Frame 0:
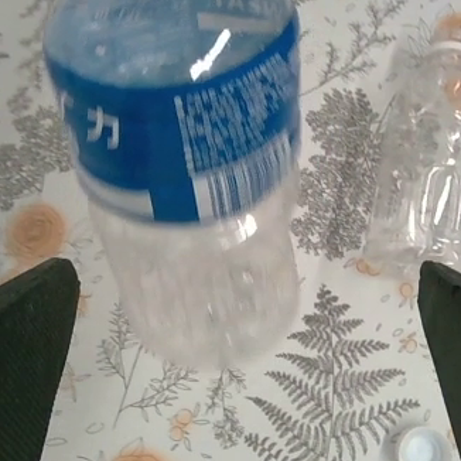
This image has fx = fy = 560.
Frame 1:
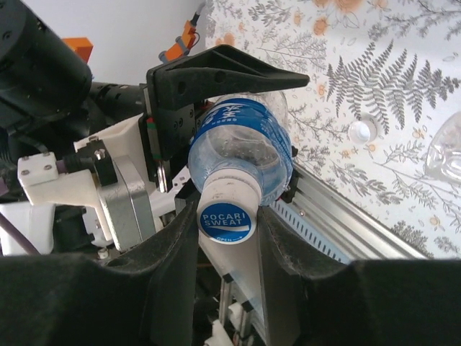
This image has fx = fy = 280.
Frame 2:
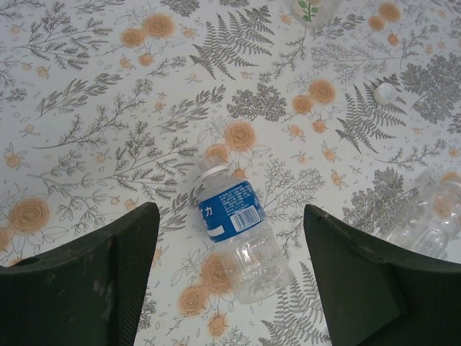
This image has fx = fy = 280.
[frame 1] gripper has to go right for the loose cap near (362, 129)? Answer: Yes.
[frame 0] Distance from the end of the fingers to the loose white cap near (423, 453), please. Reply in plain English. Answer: Measured from the fingertips, the loose white cap near (423, 453) is 24.0 cm away.
